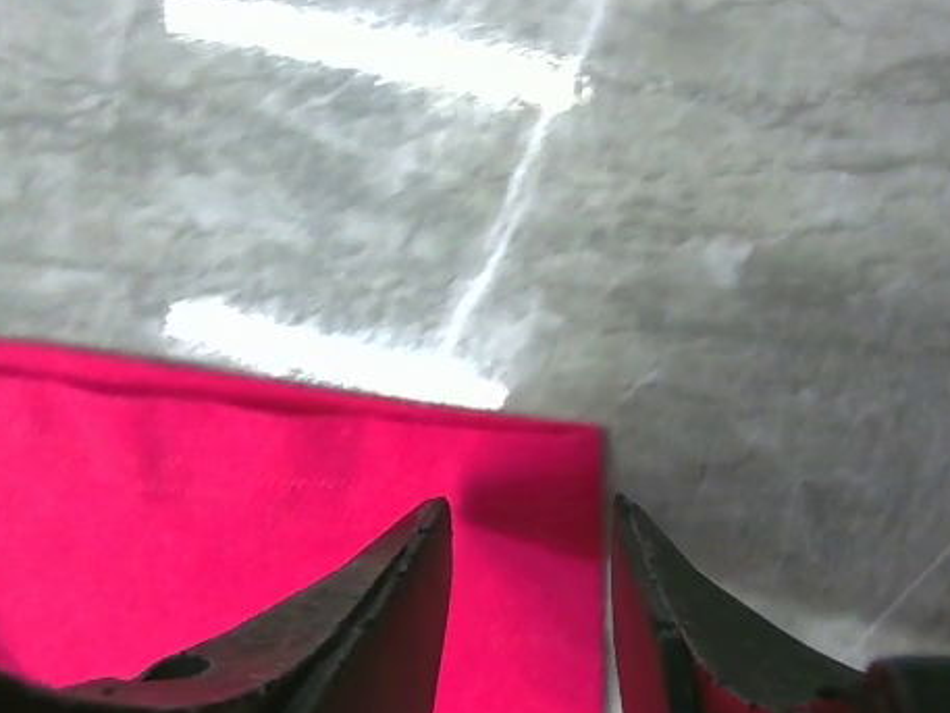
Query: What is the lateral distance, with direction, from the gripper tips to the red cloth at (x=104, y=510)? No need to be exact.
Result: 10 cm to the left.
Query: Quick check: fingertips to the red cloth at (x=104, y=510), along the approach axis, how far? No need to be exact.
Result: 2 cm.
